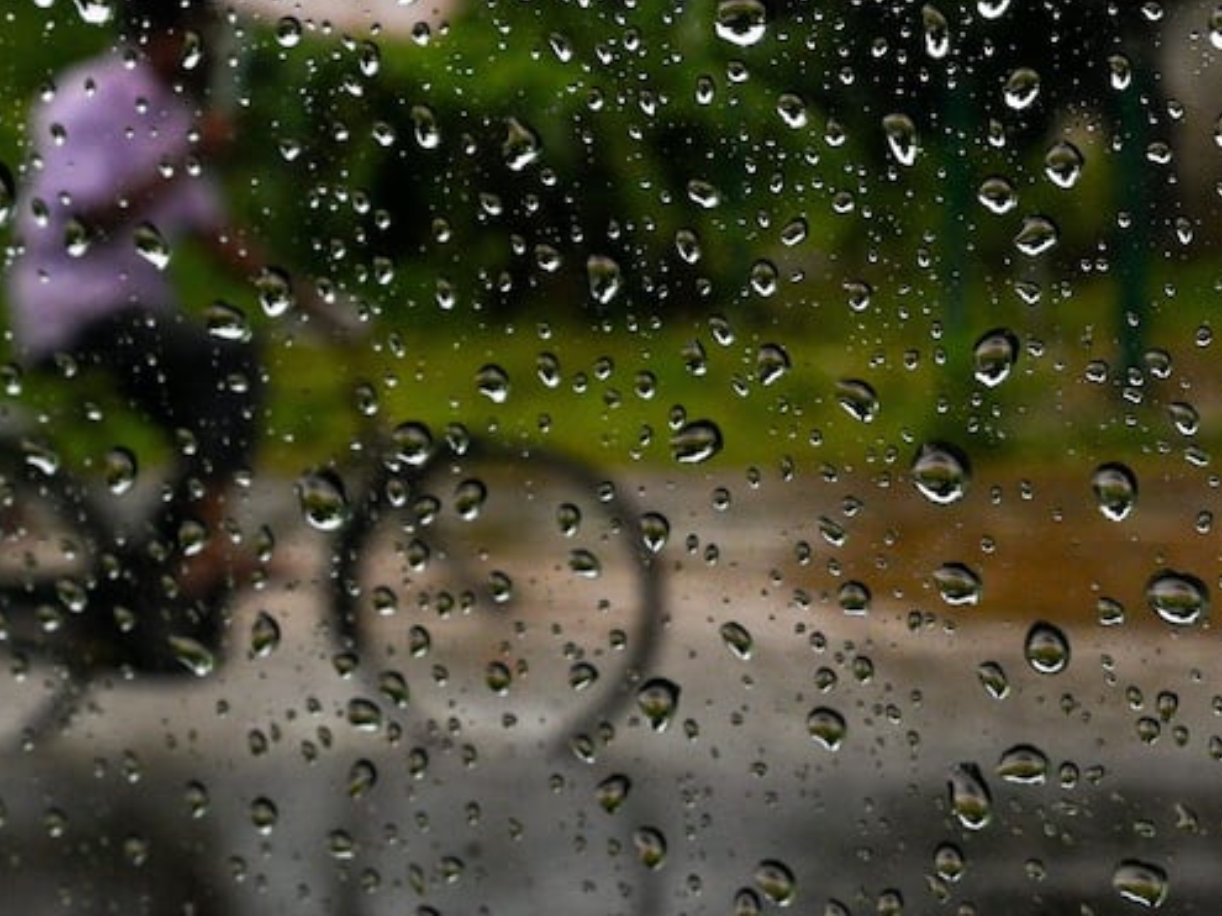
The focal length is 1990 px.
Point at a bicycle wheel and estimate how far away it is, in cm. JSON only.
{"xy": [499, 591], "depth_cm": 418.9}
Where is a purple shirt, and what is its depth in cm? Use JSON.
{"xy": [95, 176], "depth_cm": 411.5}
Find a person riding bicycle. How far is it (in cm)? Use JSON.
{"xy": [129, 299], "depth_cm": 414.4}
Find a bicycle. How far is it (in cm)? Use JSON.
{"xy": [55, 554], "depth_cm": 415.3}
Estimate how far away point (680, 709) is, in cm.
420.4
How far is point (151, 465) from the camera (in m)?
4.159
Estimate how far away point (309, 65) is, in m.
4.100
